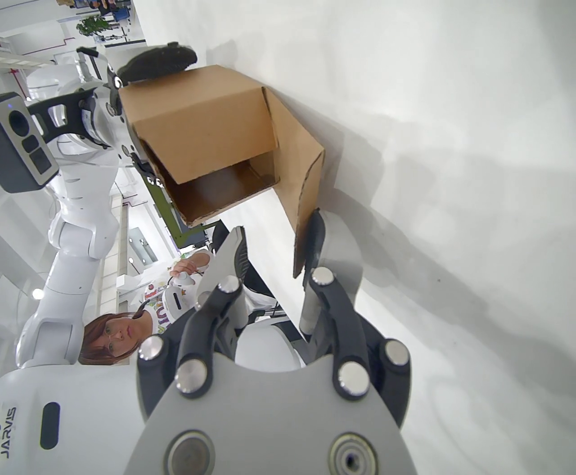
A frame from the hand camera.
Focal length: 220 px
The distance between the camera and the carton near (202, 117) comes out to 4.6 inches.
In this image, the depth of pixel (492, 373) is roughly 3.0 inches.
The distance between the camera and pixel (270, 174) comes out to 6.6 inches.
